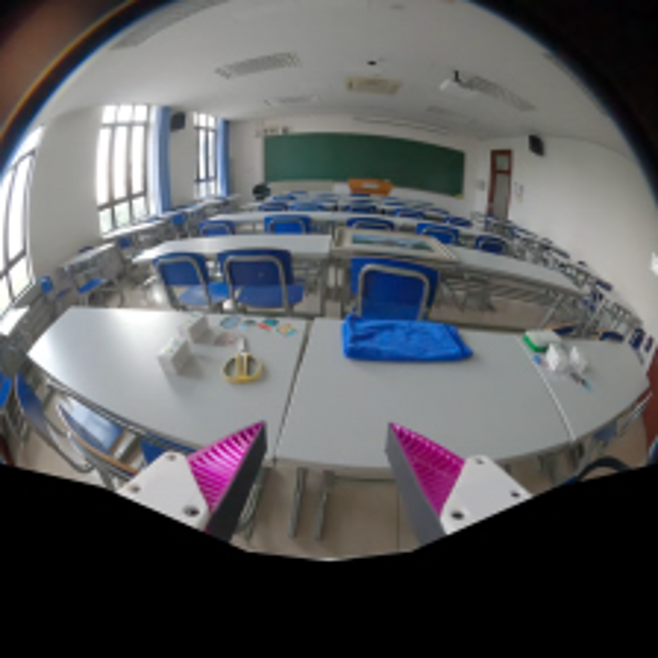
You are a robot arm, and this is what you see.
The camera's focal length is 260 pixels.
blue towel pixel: x=403, y=342
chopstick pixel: Not found.
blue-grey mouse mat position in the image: Not in frame.
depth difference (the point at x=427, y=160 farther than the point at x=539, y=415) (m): 5.02
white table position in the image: x=324, y=398
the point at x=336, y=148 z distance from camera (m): 5.44
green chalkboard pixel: x=359, y=163
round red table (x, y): No round red table in view.
